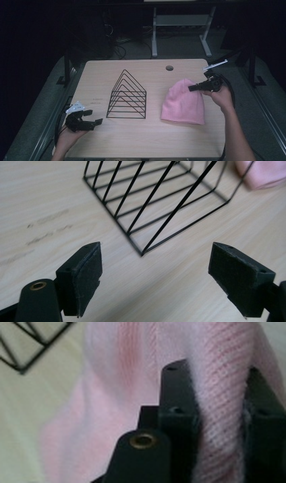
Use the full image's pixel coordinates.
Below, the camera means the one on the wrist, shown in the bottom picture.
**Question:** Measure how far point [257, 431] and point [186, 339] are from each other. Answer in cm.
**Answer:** I'd say 3.3 centimeters.

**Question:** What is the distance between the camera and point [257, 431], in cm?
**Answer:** Depth: 7.4 centimeters.

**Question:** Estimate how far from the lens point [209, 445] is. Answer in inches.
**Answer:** Estimated at 3.1 inches.

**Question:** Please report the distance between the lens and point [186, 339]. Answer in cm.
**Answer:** Depth: 9.3 centimeters.

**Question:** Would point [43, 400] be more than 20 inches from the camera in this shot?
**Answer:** no

